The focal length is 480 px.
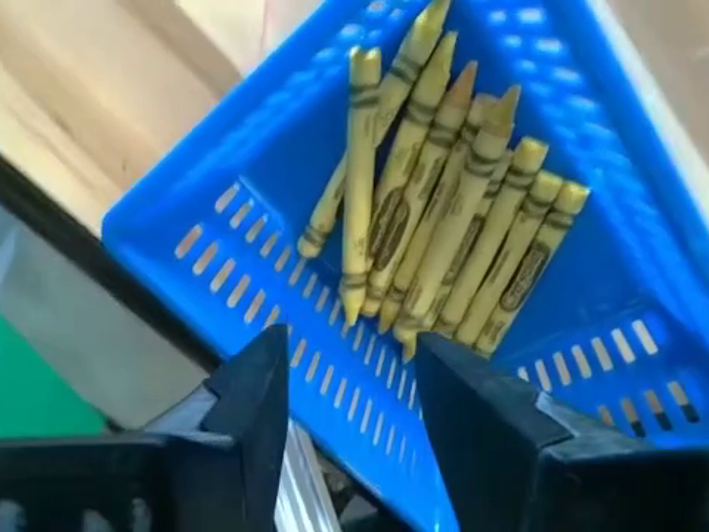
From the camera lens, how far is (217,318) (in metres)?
0.13

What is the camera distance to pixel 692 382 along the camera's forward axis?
148mm

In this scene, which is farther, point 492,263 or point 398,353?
point 398,353

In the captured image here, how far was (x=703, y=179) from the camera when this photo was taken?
5.94 inches

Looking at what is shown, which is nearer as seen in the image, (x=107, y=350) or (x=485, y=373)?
(x=485, y=373)

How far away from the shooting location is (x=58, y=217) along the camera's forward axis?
186 millimetres

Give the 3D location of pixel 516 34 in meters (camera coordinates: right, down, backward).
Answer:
(0.039, -0.056, -0.119)

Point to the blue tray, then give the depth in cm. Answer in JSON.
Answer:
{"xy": [665, 209], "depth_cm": 9.9}

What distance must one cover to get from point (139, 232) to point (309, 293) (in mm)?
66

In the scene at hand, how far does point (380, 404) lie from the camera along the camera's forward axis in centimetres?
17.4

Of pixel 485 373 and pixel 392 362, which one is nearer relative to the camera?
pixel 485 373

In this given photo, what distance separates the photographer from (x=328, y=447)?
0.15m

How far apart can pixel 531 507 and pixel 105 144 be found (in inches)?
6.71

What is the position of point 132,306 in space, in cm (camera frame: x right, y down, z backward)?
(-10.0, 1.8, -20.8)

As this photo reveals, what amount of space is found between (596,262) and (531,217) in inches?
1.27

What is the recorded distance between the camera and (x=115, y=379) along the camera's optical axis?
1512 mm

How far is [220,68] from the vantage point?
148mm

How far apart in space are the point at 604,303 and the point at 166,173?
150 mm
